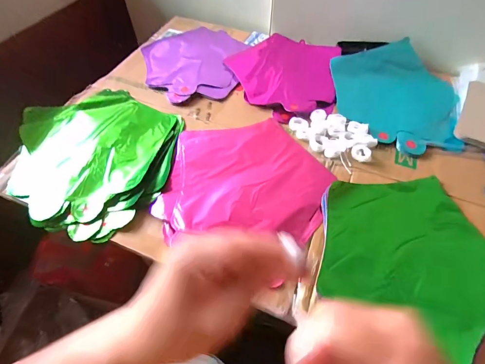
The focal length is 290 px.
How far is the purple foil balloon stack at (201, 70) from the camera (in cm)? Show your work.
Endpoints: (141, 48), (247, 48)
True size ≈ 22.7 cm
Apparent size = 247 - 141 = 106 px
Distance = focal length * true size / apparent size = 290 * 22.7 / 106 = 62.1 cm
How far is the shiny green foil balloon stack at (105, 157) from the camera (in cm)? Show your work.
Endpoints: (15, 166), (171, 166)
True size ≈ 24.6 cm
Apparent size = 171 - 15 = 156 px
Distance = focal length * true size / apparent size = 290 * 24.6 / 156 = 45.7 cm
